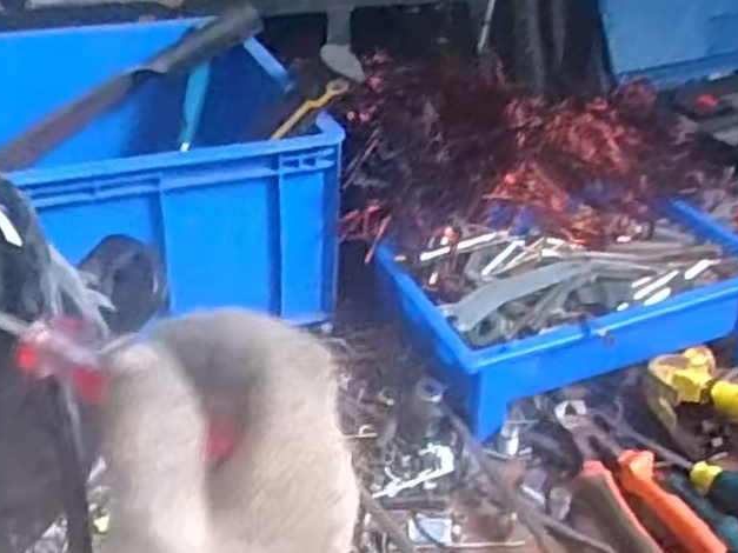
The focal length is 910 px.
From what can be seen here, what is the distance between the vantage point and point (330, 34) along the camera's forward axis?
1143 millimetres

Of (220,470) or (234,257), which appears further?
(234,257)

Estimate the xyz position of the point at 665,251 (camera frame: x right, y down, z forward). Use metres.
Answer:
(0.255, -0.022, 0.778)

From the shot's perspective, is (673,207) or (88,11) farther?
(88,11)

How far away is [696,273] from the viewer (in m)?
0.743

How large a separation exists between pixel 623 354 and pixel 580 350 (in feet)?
0.141

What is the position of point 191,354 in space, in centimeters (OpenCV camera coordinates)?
(-5.2, 2.3, 26.6)

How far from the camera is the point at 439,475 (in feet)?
2.160

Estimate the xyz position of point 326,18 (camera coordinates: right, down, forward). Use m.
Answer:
(-0.053, -0.322, 1.135)

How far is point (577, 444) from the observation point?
664 millimetres

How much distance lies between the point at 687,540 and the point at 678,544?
0.013 meters

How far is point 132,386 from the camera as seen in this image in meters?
0.249

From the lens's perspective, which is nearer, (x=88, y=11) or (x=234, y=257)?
(x=234, y=257)

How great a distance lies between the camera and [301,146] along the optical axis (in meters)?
0.700

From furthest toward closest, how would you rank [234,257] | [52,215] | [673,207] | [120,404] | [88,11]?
[88,11], [673,207], [234,257], [52,215], [120,404]

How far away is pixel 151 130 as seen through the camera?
0.936m

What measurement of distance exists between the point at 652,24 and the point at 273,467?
1.155m

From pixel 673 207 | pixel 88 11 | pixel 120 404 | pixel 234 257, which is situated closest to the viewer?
pixel 120 404

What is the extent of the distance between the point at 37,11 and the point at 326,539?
0.926 m

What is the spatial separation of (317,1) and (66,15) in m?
0.296

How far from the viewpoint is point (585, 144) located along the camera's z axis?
797 millimetres

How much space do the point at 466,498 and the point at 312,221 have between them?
0.257 m

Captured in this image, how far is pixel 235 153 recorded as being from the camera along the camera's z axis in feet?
2.265
